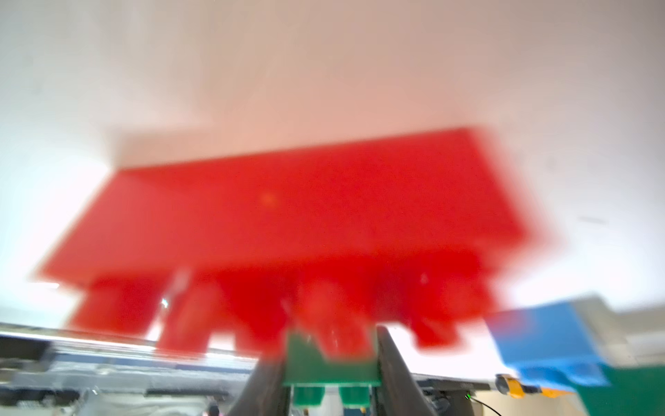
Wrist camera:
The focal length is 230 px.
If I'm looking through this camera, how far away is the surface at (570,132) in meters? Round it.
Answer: It's about 0.04 m away.
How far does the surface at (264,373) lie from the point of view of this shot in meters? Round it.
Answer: That's 0.07 m.
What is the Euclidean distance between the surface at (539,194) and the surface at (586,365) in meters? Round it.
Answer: Approximately 0.10 m.
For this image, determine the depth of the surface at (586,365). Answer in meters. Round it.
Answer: Roughly 0.09 m from the viewpoint.
